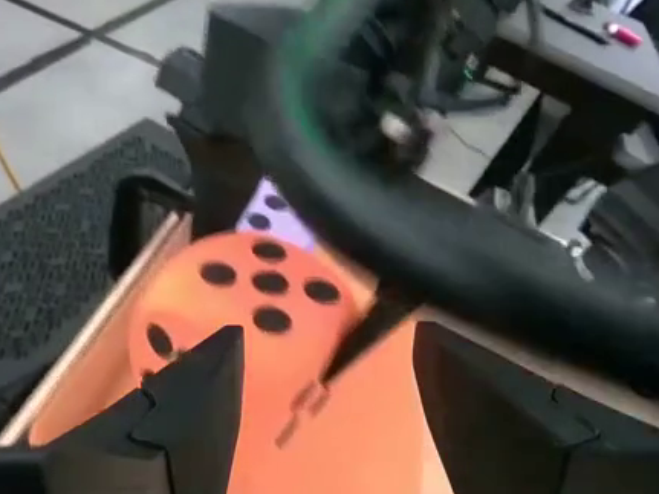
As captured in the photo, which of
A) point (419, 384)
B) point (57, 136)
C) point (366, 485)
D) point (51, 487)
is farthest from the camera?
point (57, 136)

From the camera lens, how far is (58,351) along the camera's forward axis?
56.1 centimetres

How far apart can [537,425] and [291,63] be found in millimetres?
102

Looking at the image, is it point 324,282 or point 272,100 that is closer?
point 272,100

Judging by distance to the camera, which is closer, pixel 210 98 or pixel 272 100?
pixel 272 100

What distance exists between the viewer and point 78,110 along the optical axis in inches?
70.56

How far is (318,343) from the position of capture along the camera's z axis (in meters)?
0.197

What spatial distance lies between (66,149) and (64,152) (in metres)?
0.018

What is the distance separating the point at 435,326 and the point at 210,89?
0.134m

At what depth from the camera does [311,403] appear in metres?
0.206

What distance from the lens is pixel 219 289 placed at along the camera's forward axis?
199 mm

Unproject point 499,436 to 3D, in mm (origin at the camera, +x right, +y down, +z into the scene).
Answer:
(24, 27, 73)

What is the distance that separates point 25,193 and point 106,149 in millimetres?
177

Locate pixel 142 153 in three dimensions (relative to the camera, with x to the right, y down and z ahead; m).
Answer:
(-0.339, -0.169, 0.869)

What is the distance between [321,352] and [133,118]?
1919mm

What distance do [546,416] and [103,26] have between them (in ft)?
8.919

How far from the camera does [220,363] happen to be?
0.082 m

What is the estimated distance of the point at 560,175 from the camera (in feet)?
2.760

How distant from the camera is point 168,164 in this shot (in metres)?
0.875

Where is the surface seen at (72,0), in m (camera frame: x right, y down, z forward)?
(-1.289, -1.238, 2.364)

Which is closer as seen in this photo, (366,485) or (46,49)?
(366,485)

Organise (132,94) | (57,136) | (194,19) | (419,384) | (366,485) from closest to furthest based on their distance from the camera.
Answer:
(419,384) → (366,485) → (57,136) → (132,94) → (194,19)

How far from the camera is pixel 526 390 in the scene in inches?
2.93
